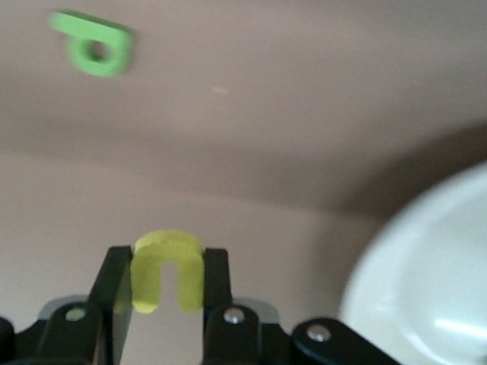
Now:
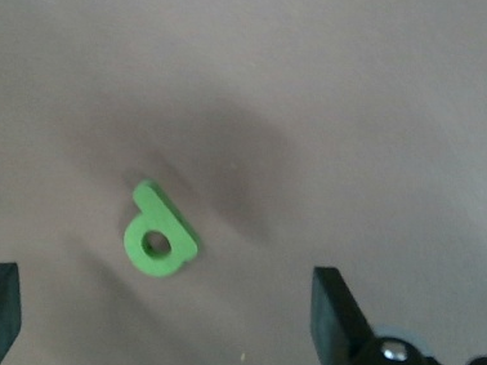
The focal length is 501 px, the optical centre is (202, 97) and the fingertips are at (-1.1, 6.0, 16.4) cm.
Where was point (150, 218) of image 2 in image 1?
[81, 36]
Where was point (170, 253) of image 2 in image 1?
[111, 50]
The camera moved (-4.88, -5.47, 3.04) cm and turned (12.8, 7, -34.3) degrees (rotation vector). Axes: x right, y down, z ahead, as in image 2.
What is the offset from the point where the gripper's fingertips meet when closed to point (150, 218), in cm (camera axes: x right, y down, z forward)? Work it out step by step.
Match in image 1: (81, 36)
Lens distortion: small
With the camera's turn undone = (81, 36) rotated by (-12.8, -7, 34.3) degrees = (45, 65)
Shift in y = 65 - 218 = -153 px
Pixels from centre = 65 - 97 = -32 px
Depth = (focal length * move down - pixels from centre * move ahead) / shift = (501 * (-5.47) - (-32) * 3.04) / (-153) = (-2740.47 - (-97.28)) / (-153) = -2643.19 / (-153) = 17.3 cm
Right of the camera = (x - centre x) * depth / focal length = (150 - 202) * 17.3 / 501 = -1.8 cm
Down from the camera = (y - centre y) * depth / focal length = (218 - 97) * 17.3 / 501 = 4.2 cm
From the fingertips = (right, down, depth) - fingertips = (-1.8, 4.2, 17.3) - (-1.1, 6.0, 16.4) = (-0.7, -1.8, 0.9) cm
Is that point where the fingertips would close? maybe
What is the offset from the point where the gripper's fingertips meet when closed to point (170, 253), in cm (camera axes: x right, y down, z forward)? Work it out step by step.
Match in image 1: (111, 50)
Lens distortion: small
With the camera's turn undone = (111, 50) rotated by (-12.8, -7, 34.3) degrees = (61, 94)
Shift in y = 94 - 253 = -159 px
Pixels from centre = 94 - 97 = -3 px
Depth = (focal length * move down - pixels from centre * move ahead) / shift = (501 * (-5.47) - (-3) * 3.04) / (-159) = (-2740.47 - (-9.12)) / (-159) = -2731.35 / (-159) = 17.2 cm
Right of the camera = (x - centre x) * depth / focal length = (170 - 202) * 17.2 / 501 = -1.1 cm
Down from the camera = (y - centre y) * depth / focal length = (253 - 97) * 17.2 / 501 = 5.4 cm
From the fingertips = (right, down, depth) - fingertips = (-1.1, 5.4, 17.2) - (-1.1, 6.0, 16.4) = (0.0, -0.6, 0.8) cm
Is that point where the fingertips would close? maybe
